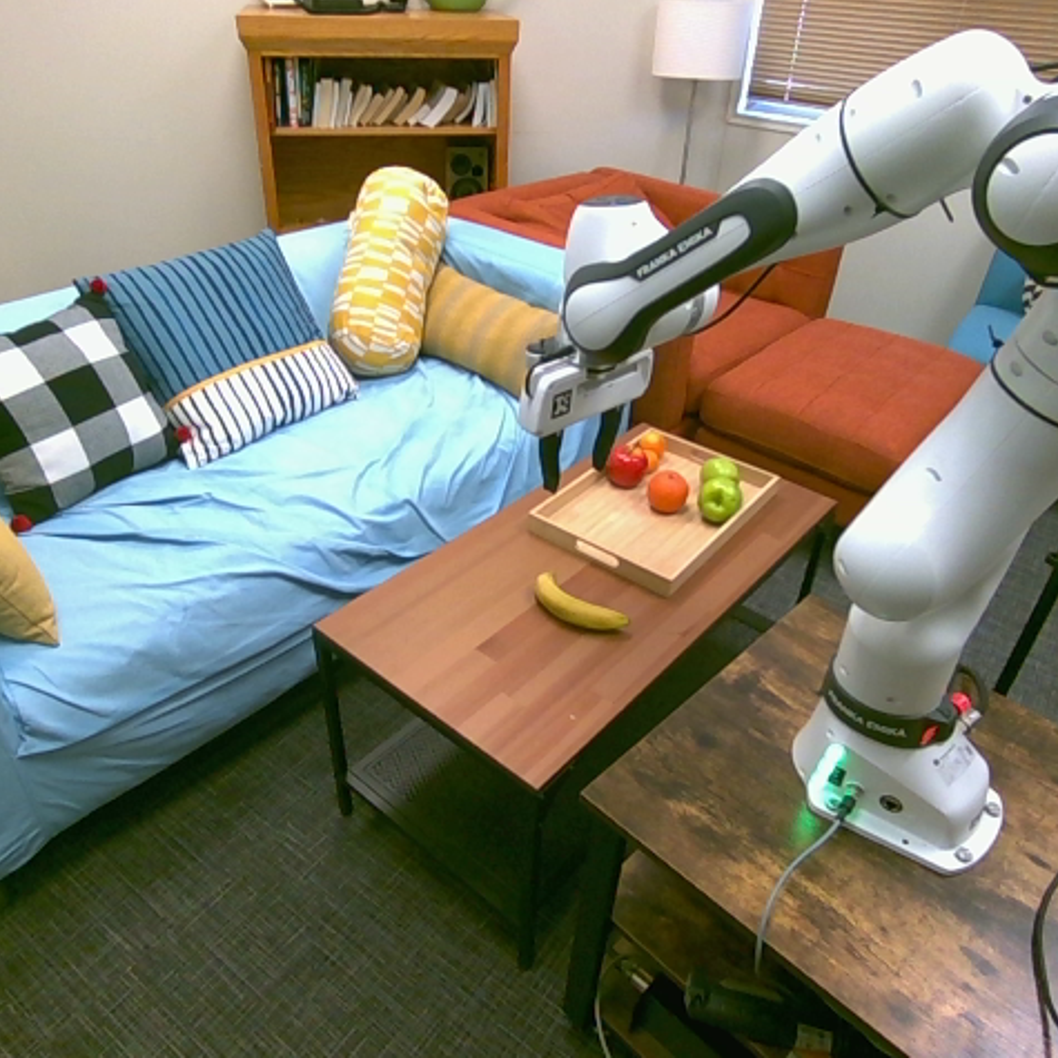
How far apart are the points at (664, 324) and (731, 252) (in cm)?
12.9
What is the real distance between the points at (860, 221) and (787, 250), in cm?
6.0
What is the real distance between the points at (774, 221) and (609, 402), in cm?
37.8
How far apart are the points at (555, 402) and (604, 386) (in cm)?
8.5
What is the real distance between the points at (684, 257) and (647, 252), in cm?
3.9
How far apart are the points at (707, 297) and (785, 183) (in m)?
0.192
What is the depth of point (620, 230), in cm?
92.3
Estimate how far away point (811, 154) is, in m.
0.719
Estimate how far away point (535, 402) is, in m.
1.001
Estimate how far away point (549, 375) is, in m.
0.993
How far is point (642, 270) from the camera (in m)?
0.813
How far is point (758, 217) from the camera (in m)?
0.735
